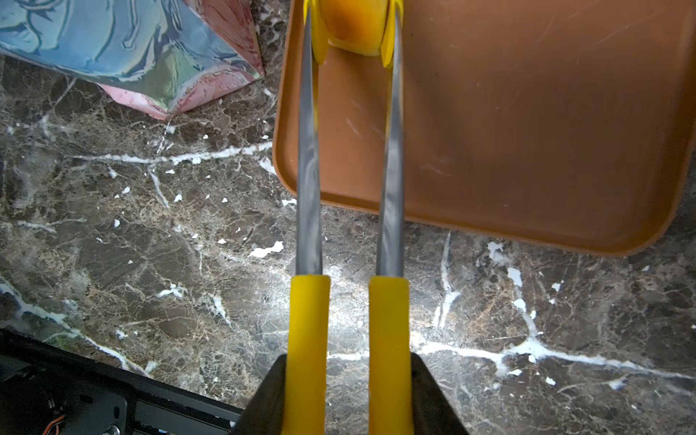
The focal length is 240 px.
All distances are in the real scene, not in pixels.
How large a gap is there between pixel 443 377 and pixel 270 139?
22.6 centimetres

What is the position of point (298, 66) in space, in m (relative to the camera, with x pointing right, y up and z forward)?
(-0.036, 0.115, 0.192)

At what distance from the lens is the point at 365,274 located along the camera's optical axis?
0.647ft

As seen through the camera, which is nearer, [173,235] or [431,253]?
[431,253]

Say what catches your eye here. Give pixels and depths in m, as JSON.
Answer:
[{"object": "brown tray", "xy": [527, 150], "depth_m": 0.172}]

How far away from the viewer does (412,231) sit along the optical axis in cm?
19.0

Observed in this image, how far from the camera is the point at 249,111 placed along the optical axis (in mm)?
205

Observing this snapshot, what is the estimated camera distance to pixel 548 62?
167 millimetres

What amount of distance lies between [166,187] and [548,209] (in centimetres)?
30.8

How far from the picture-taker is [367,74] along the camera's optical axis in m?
0.185

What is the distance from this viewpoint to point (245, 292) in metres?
0.213

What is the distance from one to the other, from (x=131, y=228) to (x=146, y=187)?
0.129ft

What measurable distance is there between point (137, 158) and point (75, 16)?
0.463 ft

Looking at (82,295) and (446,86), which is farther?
(82,295)

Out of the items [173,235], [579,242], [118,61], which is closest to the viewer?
[118,61]

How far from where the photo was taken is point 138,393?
9.32 inches

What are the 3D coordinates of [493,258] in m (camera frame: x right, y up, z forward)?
(0.112, -0.024, 0.183)

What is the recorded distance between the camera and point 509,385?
18.5 cm
